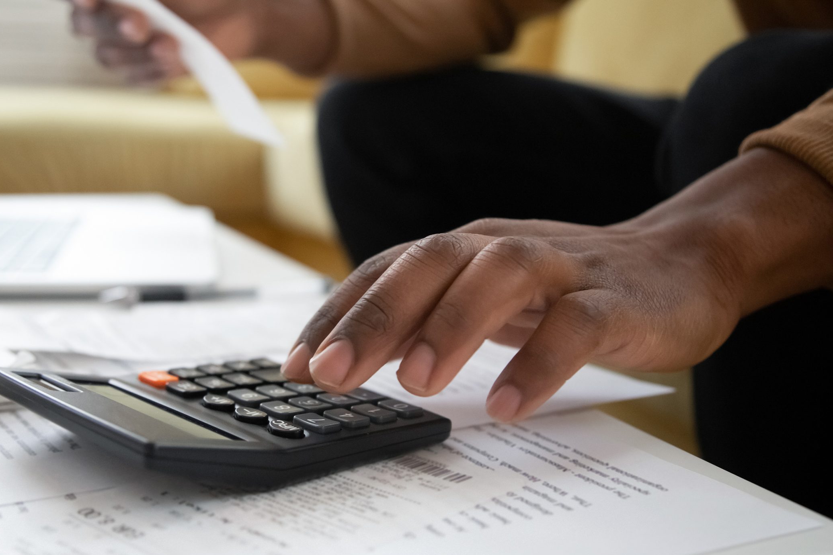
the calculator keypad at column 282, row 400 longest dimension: 97 millimetres
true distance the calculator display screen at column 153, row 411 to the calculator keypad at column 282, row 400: 45 millimetres
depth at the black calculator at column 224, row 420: 361 millimetres
